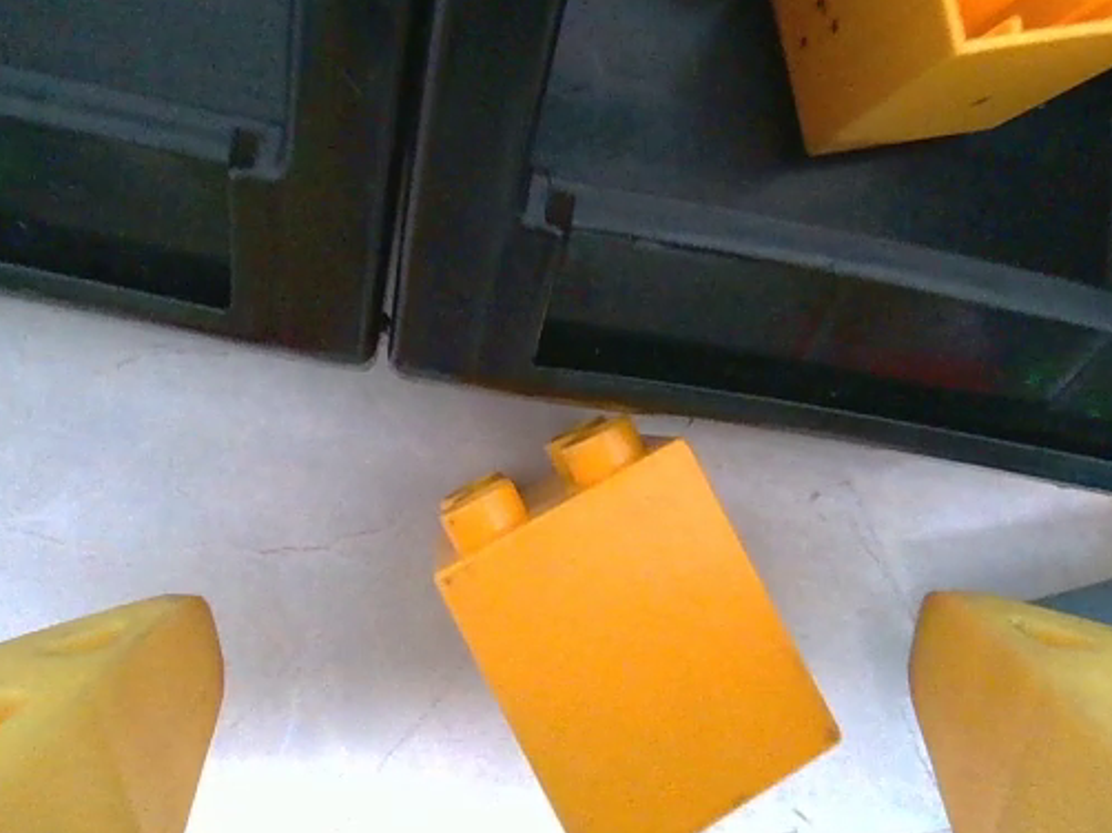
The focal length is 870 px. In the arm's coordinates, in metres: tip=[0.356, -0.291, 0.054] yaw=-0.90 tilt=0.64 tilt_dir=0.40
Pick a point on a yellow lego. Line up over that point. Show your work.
Yellow lego: pixel (636, 656)
Where the gripper would land: (564, 644)
Error right in the picture ≈ 0.008 m
Error up in the picture ≈ -0.001 m
Picture right, in the arm's axes = (cos(yaw), sin(yaw)) = (cos(-0.90), sin(-0.90)) = (0.622, -0.783)
Picture up, in the arm's axes = (-sin(yaw), cos(yaw)) = (0.783, 0.622)
Move = error right × picture right + error up × picture up = 0.008 × (0.622, -0.783) + (-0.001) × (0.783, 0.622) = (0.004, -0.007) m
Target = tip + move = (0.356, -0.291) + (0.004, -0.007) = (0.360, -0.298) m
Length of the move = √(0.004² + (-0.007)²) = 0.008 m
Lined up before the move (within 0.02 m)? 0.008 < 0.02, so yes
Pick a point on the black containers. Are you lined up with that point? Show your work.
Black containers: pixel (459, 114)
Where the gripper would land: (564, 644)
Error right in the picture ≈ -0.013 m
Error up in the picture ≈ 0.049 m
Picture right, in the arm's axes = (cos(yaw), sin(yaw)) = (cos(-0.90), sin(-0.90)) = (0.622, -0.783)
Picture up, in the arm's axes = (-sin(yaw), cos(yaw)) = (0.783, 0.622)
Move = error right × picture right + error up × picture up = -0.013 × (0.622, -0.783) + 0.049 × (0.783, 0.622) = (0.030, 0.041) m
Target = tip + move = (0.356, -0.291) + (0.030, 0.041) = (0.386, -0.250) m
Length of the move = √(0.030² + 0.041²) = 0.051 m
Lined up (within 0.02 m)? 0.051 ≥ 0.02, so no
